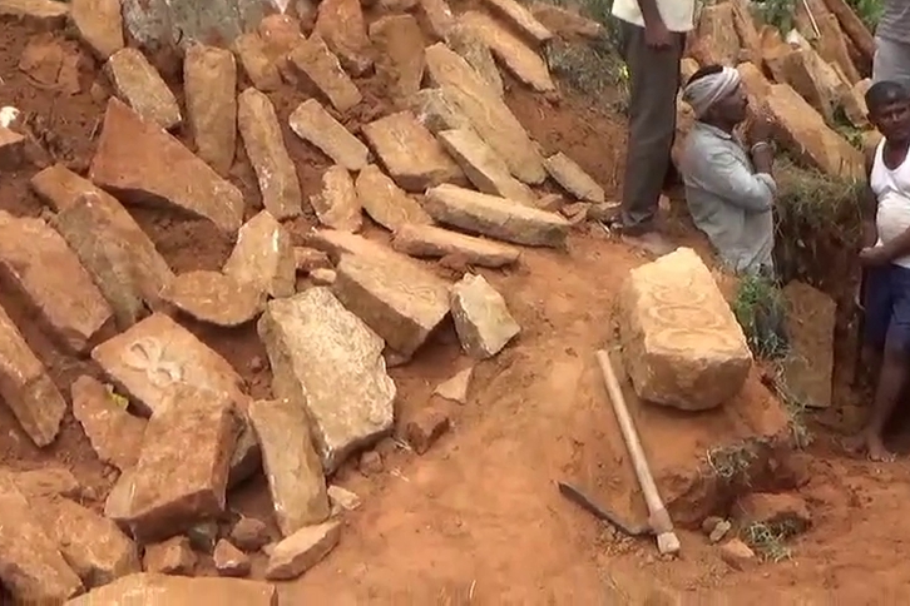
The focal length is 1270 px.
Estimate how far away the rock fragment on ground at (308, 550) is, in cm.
355.1
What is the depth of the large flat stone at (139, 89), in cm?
509.0
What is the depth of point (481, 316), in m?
4.34
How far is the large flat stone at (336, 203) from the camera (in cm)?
499.6
